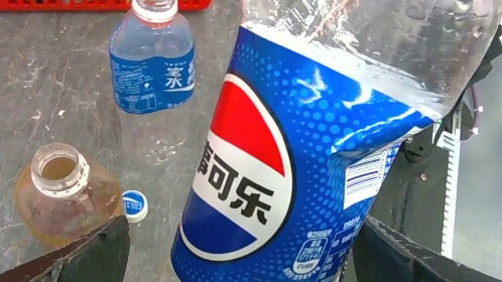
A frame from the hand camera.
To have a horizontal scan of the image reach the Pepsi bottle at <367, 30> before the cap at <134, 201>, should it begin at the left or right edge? right
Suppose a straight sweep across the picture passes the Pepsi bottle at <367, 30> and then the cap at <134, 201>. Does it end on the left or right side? left
